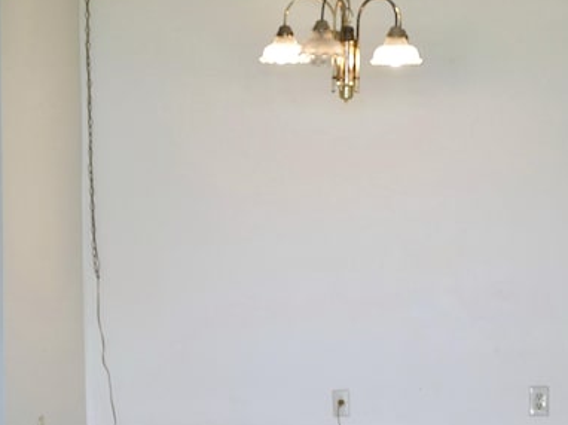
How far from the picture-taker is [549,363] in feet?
17.5

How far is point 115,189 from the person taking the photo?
5473 mm

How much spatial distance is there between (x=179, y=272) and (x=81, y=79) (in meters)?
0.89

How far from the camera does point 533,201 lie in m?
5.31

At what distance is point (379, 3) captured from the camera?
17.5 feet

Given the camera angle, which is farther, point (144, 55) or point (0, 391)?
point (144, 55)

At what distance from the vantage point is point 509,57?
5295 millimetres

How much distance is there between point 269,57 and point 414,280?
1264 mm

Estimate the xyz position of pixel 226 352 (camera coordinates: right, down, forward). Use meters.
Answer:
(-0.24, 0.58, 5.47)

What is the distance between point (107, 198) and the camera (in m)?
5.48

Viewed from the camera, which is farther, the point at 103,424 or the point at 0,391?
the point at 103,424

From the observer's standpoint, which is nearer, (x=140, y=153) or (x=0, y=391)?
(x=0, y=391)

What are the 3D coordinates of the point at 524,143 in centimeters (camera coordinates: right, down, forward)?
(97, -28, 530)

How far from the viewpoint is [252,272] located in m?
5.44

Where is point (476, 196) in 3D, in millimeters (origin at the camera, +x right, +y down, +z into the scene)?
(783, -63, 5323)

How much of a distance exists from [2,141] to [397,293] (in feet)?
5.72

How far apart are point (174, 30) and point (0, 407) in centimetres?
172

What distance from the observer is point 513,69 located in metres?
5.29

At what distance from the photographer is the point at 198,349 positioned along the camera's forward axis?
5480 mm

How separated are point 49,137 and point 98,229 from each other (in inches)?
22.0

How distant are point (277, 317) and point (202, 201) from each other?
1.86 feet
